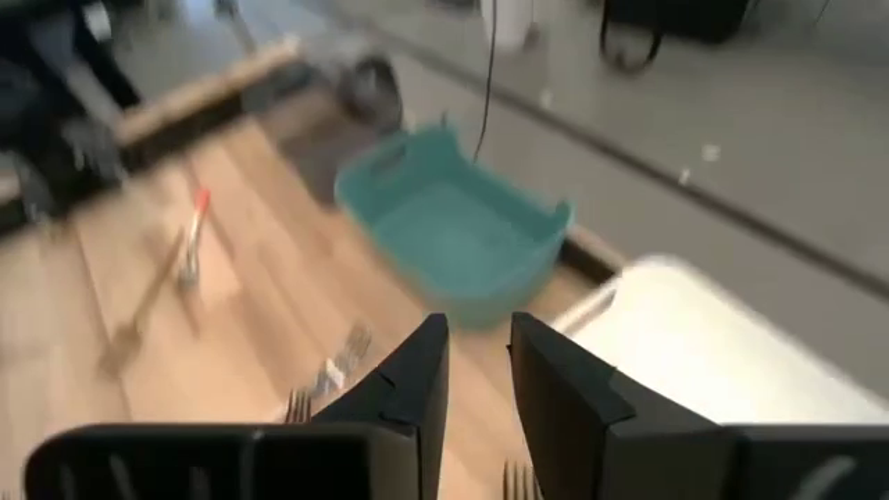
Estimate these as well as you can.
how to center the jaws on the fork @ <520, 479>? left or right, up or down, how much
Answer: Just 1.8 inches to the right and 8.1 inches down.
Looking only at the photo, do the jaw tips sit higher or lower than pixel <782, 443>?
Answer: In the photo, the jaw tips appear higher than pixel <782, 443>.
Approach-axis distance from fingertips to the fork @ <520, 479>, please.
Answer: 5.7 inches from the fingertips.
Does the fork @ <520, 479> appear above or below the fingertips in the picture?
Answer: In the picture, the fork @ <520, 479> is below the fingertips.
